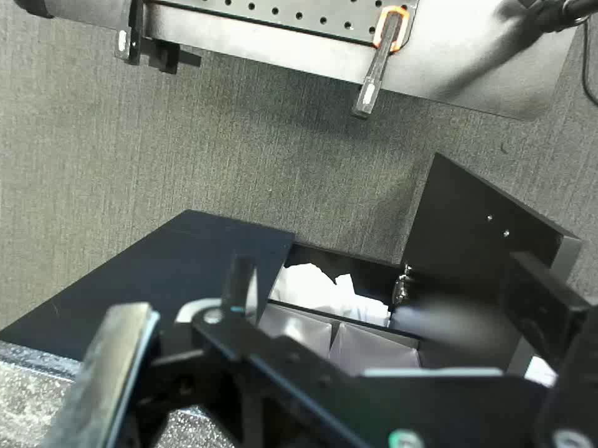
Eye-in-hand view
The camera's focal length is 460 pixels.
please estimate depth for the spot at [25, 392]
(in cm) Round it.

~51 cm.

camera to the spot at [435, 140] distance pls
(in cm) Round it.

~121 cm.

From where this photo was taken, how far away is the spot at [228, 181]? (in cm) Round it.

~131 cm.

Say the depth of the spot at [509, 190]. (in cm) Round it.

~123 cm.

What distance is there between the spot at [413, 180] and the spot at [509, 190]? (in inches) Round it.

~10 in.

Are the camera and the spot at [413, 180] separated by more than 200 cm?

No.

